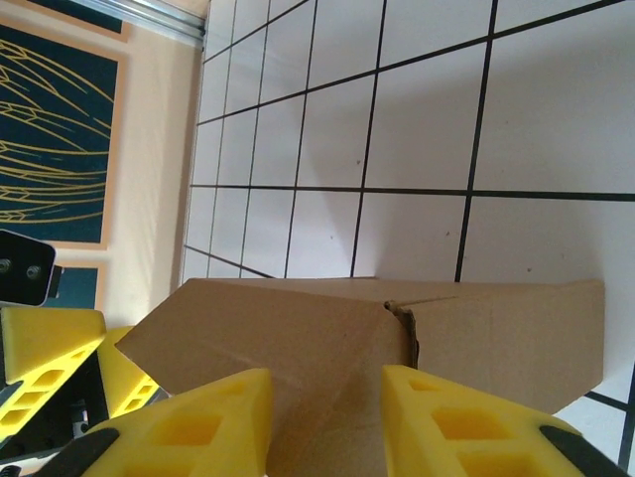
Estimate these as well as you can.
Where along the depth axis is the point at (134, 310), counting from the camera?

Somewhere near 71.9 cm.

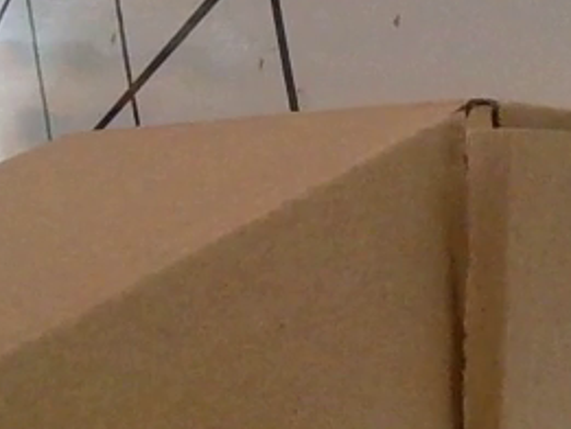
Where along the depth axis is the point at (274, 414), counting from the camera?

Somewhere near 8.4 cm.

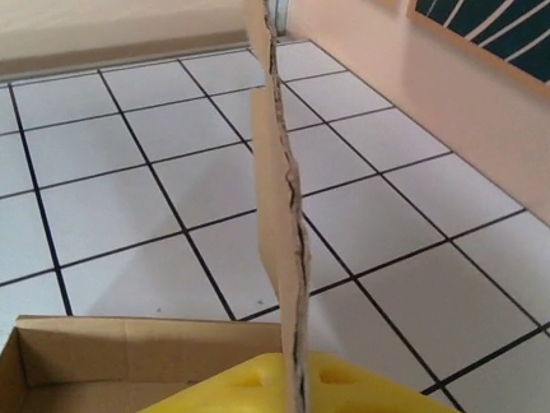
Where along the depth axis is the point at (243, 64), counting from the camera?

Somewhere near 65.0 cm.

